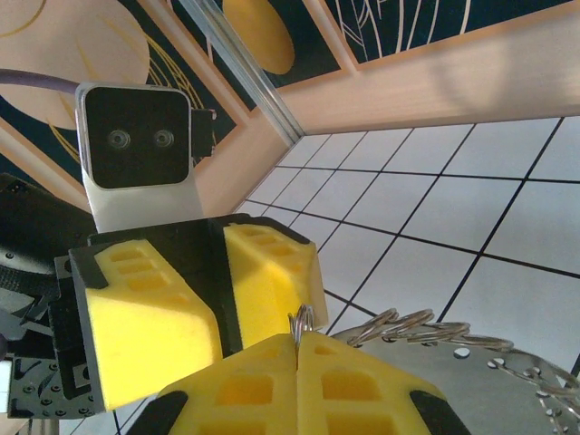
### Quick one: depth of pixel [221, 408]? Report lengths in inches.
2.3 in

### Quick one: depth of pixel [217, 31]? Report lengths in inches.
27.8 in

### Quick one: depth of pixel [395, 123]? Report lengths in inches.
24.2 in

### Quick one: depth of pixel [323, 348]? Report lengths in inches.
3.2 in

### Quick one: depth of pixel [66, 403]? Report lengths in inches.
8.9 in

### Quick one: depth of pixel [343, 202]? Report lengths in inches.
21.0 in

